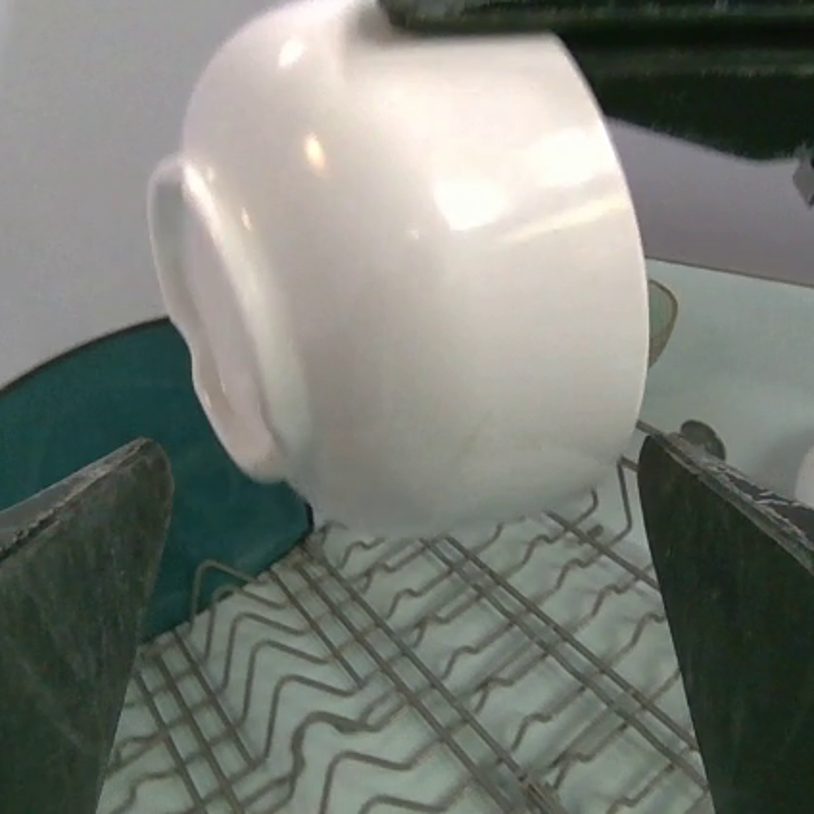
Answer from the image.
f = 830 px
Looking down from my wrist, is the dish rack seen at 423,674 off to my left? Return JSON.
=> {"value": false}
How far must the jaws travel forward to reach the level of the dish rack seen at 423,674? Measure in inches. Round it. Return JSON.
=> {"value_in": 3}
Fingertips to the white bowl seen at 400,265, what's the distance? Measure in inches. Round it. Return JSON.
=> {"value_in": 2}
